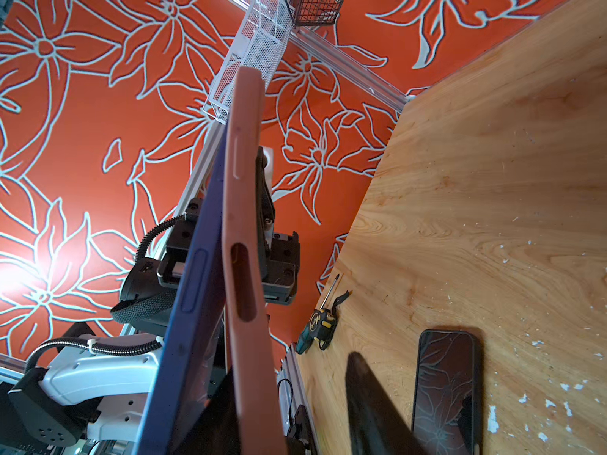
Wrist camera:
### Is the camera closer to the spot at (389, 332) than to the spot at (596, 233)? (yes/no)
no

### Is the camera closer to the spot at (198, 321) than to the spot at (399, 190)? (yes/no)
yes

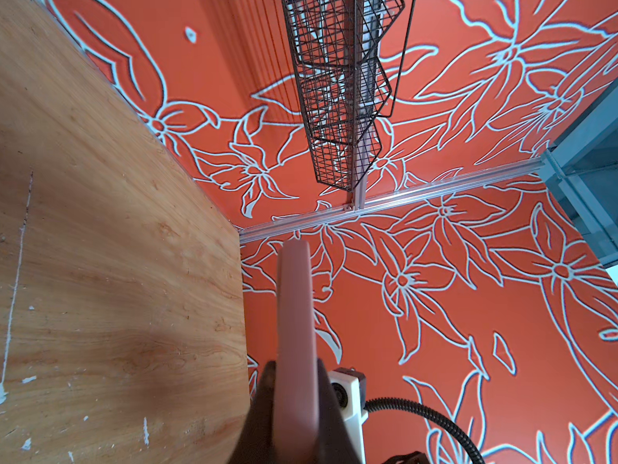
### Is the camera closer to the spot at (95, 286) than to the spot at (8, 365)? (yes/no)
no

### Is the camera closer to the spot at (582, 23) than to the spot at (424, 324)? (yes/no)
yes

